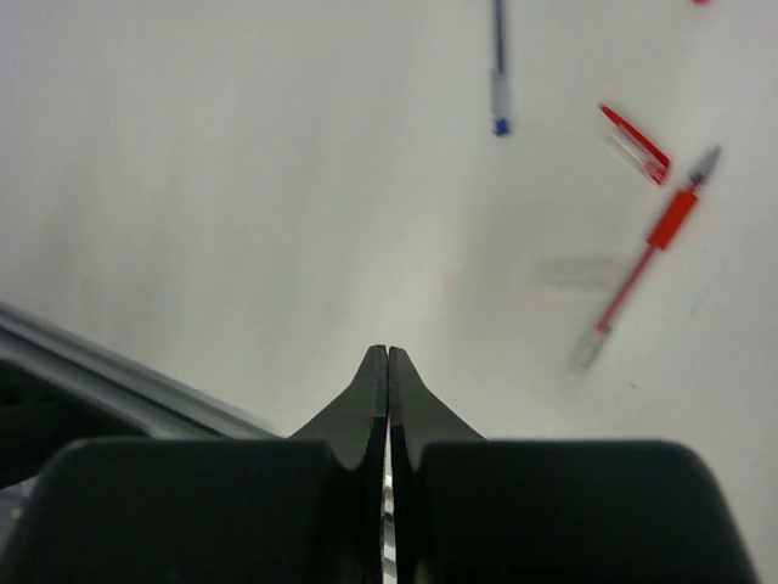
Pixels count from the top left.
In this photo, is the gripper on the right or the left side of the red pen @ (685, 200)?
Left.
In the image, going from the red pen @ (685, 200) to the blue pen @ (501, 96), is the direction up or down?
Up.
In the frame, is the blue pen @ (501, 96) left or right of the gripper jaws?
Right.
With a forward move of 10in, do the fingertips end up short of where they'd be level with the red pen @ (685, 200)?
No.
